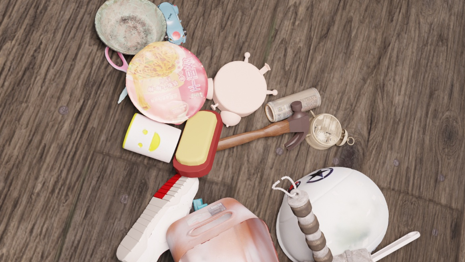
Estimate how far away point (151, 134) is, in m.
0.77
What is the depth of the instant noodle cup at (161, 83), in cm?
83.5
